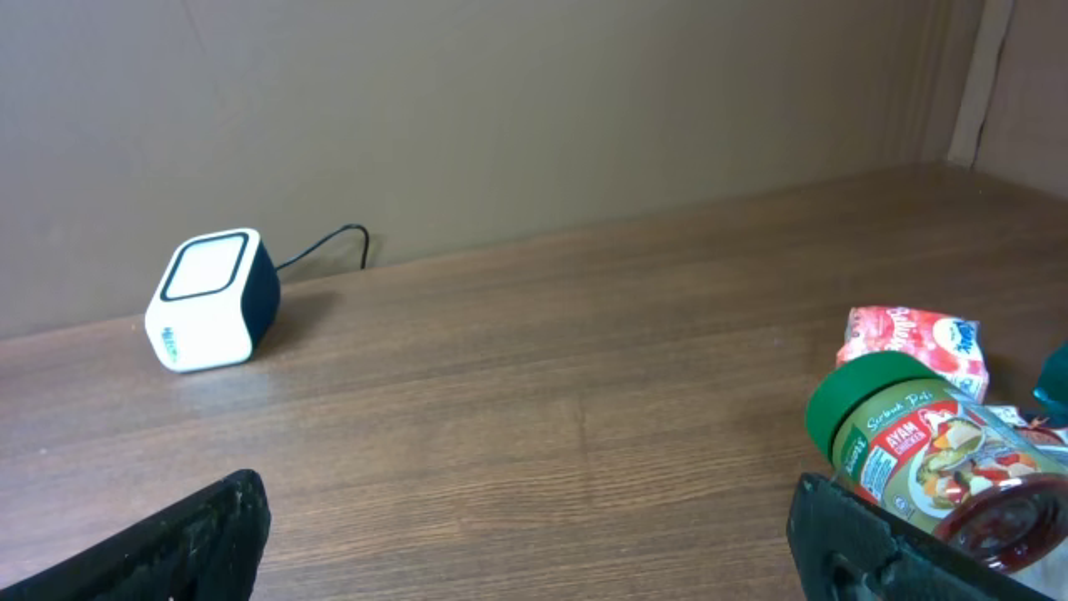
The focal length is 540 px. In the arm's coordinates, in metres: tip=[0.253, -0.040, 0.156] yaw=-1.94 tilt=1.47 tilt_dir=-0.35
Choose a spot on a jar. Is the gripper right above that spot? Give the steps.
Jar: at (928, 458)
Going straight down, the gripper lands: below the image
Offset right in the image ≈ 0.142 m
Offset up in the image ≈ 0.088 m
Image right, in the arm's axes = (cos(yaw), sin(yaw)) = (cos(-1.94), sin(-1.94)) = (-0.361, -0.933)
Image up, in the arm's axes = (-sin(yaw), cos(yaw)) = (0.933, -0.361)
Move = offset right × image right + offset up × image up = 0.142 × (-0.361, -0.933) + 0.088 × (0.933, -0.361) = (0.031, -0.164) m
New position = tip + move = (0.253, -0.040) + (0.031, -0.164) = (0.284, -0.204) m
Distance to move = √(0.031² + (-0.164)²) = 0.167 m
Lined up (within 0.02 m)? 0.167 ≥ 0.02, so no
